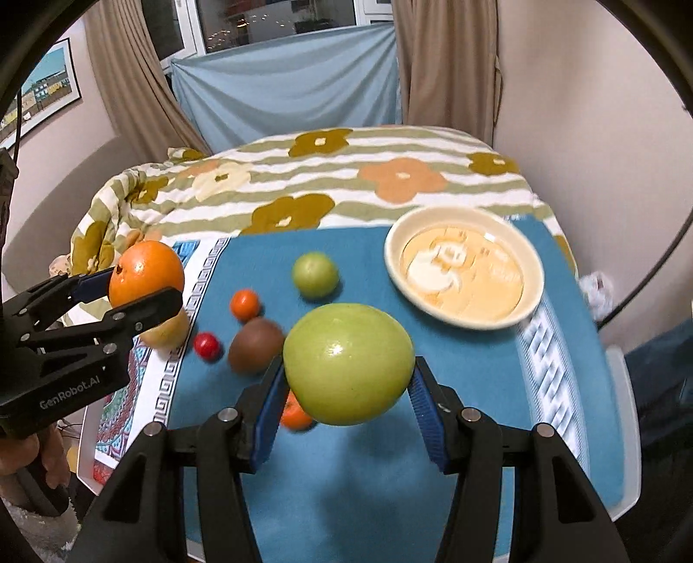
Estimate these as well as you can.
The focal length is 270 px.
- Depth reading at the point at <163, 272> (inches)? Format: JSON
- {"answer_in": 5.1}
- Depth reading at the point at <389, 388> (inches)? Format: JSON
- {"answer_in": 3.5}
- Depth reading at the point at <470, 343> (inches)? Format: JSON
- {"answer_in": 10.0}
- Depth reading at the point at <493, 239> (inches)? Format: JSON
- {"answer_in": 13.0}
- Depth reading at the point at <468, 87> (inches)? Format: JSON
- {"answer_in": 38.2}
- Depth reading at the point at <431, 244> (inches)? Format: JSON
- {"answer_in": 13.3}
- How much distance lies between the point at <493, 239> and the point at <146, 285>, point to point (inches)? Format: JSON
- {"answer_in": 15.5}
